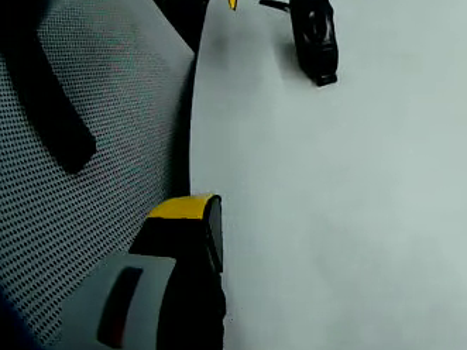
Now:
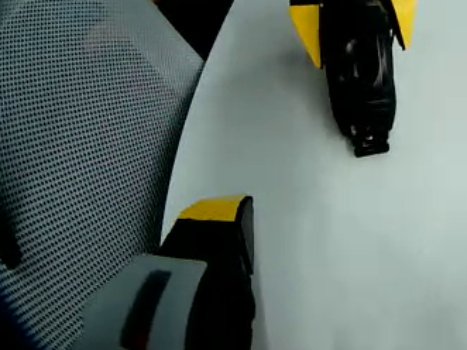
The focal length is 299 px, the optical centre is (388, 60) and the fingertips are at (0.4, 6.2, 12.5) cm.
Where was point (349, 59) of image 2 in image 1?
[311, 22]
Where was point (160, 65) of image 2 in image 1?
[166, 56]
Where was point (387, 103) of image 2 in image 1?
[333, 53]
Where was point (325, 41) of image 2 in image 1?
[294, 18]
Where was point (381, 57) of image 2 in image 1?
[327, 23]
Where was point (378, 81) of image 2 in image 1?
[326, 38]
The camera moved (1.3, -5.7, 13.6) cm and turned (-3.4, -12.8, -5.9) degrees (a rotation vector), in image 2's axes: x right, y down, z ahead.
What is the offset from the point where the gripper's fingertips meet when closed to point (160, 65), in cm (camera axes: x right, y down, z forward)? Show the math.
Same point in image 1: (166, 56)
Lens distortion: large, but it has little effect on this depth
With the camera's turn undone = (166, 56) rotated by (3.4, 12.8, 5.9) degrees = (258, 23)
Shift in x = 258 - 160 = 98 px
Pixels from centre = 258 - 388 = -130 px
Depth = (focal length * move right - pixels from centre * move ahead) / shift = (299 * 1.3 - (-130) * 13.6) / 98 = (388.7 - (-1768)) / 98 = 2156.7 / 98 = 22.0 cm
Right of the camera ~ -21.4 cm
Down from the camera ~ 0.5 cm
Offset = (right, down, depth) - fingertips = (-21.4, 0.5, 22.0) - (0.4, 6.2, 12.5) = (-21.8, -5.7, 9.5) cm
Between the fingers? no
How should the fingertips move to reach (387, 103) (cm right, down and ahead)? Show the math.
Same point in image 1: (333, 53)
Lens distortion: small
With the camera's turn undone = (333, 53) rotated by (3.4, 12.8, 5.9) degrees = (402, 33)
Shift in y = 33 - 103 = -70 px
Pixels from centre = 33 - 60 = -27 px
Depth = (focal length * move down - pixels from centre * move ahead) / shift = (299 * (-5.7) - (-27) * 13.6) / (-70) = (-1704.3 - (-367.2)) / (-70) = -1337.1 / (-70) = 19.1 cm
Right of the camera = (x - centre x) * depth / focal length = (387 - 388) * 19.1 / 299 = -0.1 cm
Down from the camera = (y - centre y) * depth / focal length = (103 - 60) * 19.1 / 299 = 2.7 cm
Offset = (right, down, depth) - fingertips = (-0.1, 2.7, 19.1) - (0.4, 6.2, 12.5) = (-0.5, -3.5, 6.6) cm
Between the fingers? no
